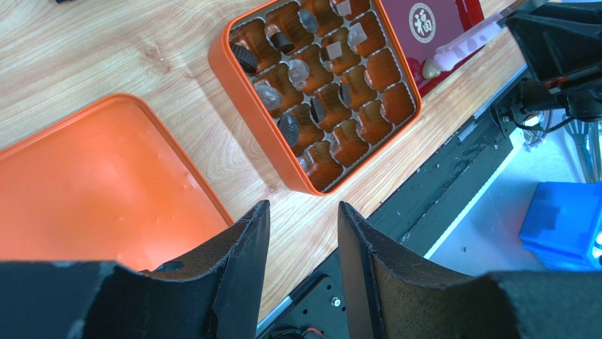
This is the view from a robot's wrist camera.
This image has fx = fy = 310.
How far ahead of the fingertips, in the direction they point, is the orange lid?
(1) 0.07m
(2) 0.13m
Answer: (1) 0.07m
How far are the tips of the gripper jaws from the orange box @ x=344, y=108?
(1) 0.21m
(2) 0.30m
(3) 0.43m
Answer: (1) 0.21m
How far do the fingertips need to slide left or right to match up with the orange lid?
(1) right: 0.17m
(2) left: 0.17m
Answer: (2) left: 0.17m
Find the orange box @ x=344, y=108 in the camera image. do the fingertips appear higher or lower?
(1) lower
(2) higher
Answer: (1) lower
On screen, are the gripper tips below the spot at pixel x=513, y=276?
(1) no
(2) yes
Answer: (1) no
